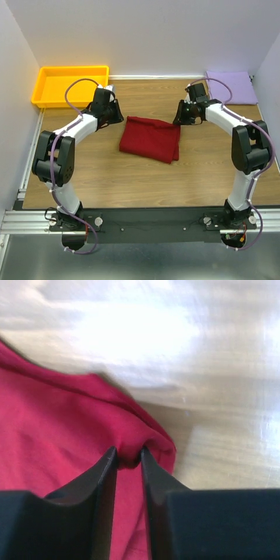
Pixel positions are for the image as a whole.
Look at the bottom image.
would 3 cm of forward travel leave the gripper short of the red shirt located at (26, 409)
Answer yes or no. yes
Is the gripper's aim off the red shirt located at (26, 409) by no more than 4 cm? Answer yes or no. no
